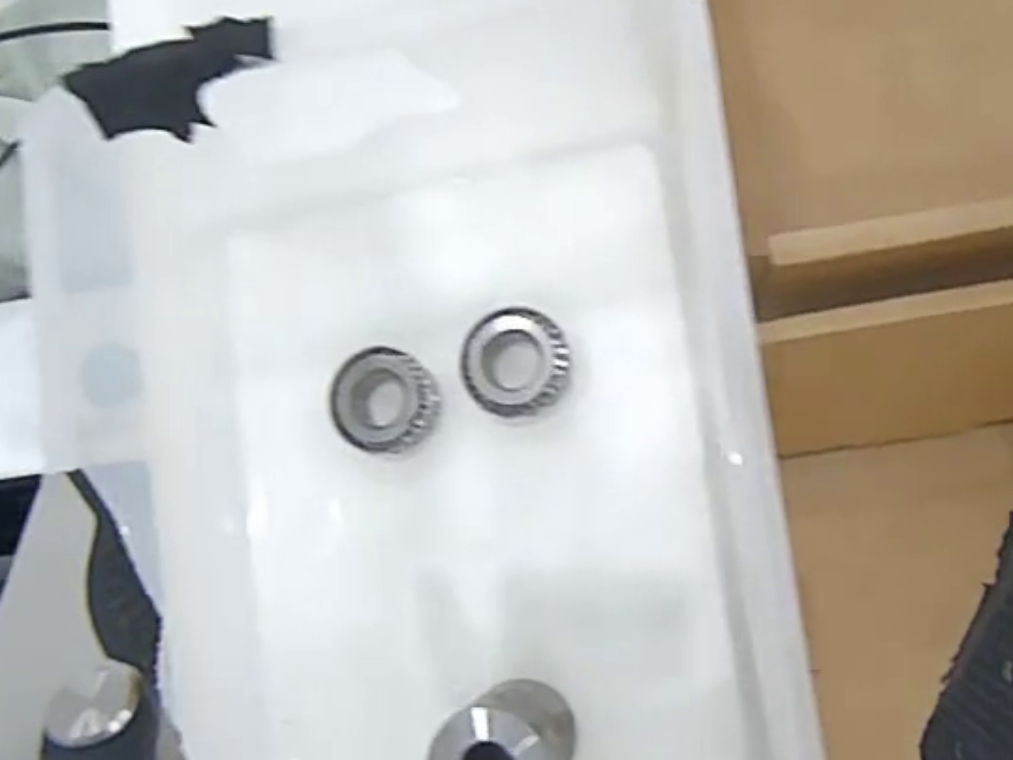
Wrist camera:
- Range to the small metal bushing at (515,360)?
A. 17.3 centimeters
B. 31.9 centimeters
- B
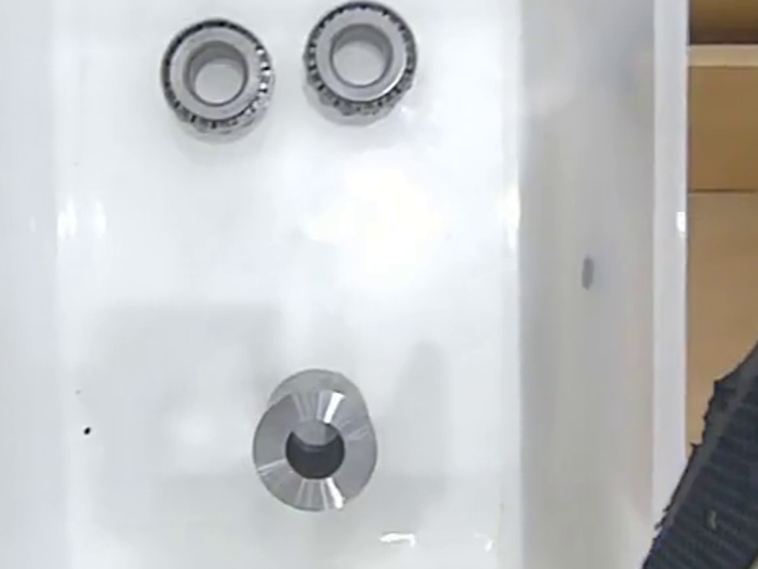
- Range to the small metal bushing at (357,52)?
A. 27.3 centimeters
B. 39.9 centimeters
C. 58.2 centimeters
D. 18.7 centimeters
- A
